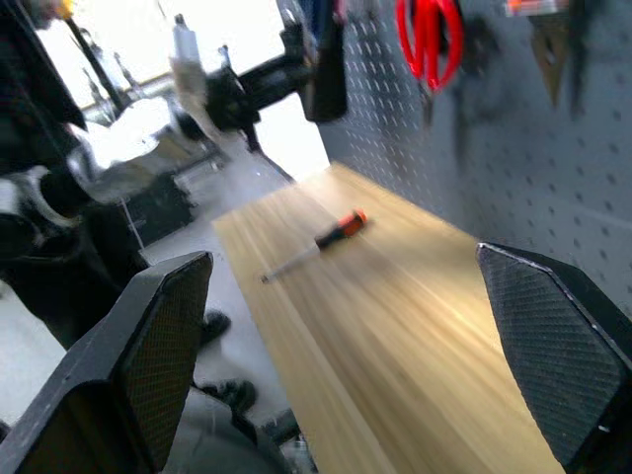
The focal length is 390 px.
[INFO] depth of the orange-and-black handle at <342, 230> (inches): 22.4
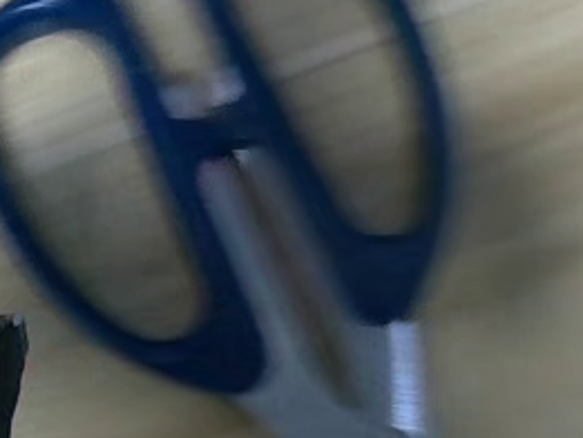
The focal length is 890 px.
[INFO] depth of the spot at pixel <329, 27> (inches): 6.1
